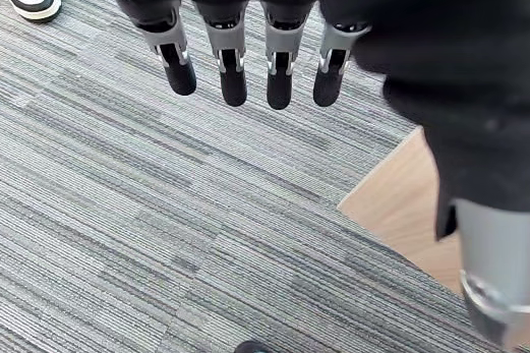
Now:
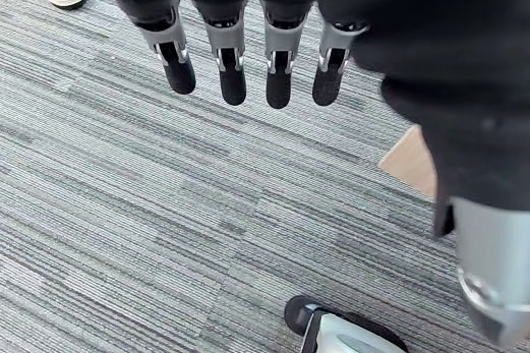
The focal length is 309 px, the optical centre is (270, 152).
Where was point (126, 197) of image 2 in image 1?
[74, 226]
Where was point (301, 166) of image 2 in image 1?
[263, 202]
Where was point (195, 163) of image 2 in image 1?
[153, 192]
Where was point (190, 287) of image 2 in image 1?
[133, 329]
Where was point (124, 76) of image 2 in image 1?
[88, 96]
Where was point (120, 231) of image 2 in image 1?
[63, 263]
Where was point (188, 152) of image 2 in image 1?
[147, 180]
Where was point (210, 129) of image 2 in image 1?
[172, 158]
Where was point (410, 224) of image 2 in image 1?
[365, 268]
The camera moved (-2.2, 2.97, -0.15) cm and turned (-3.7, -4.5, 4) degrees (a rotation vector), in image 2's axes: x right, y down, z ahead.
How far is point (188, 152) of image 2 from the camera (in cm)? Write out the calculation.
Same point in image 1: (147, 180)
Lens distortion: small
Without the rotation = (147, 180) rotated by (3.7, 4.5, -4) degrees = (176, 167)
Parallax in y = 167 - 152 = 15 px
Pixels from centre = 167 - 152 = 15 px
Depth = (focal length * move down - pixels from centre * move ahead) / parallax = (309 * 2.97 - 15 * (-0.15)) / 15 = (917.73 - (-2.25)) / 15 = 919.98 / 15 = 61.3 cm
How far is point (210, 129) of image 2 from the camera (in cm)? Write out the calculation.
Same point in image 1: (172, 158)
Lens distortion: small
Without the rotation = (172, 158) rotated by (3.7, 4.5, -4) degrees = (198, 144)
Parallax in y = 144 - 129 = 15 px
Pixels from centre = 144 - 152 = -8 px
Depth = (focal length * move down - pixels from centre * move ahead) / parallax = (309 * 2.97 - (-8) * (-0.15)) / 15 = (917.73 - 1.2) / 15 = 916.53 / 15 = 61.1 cm
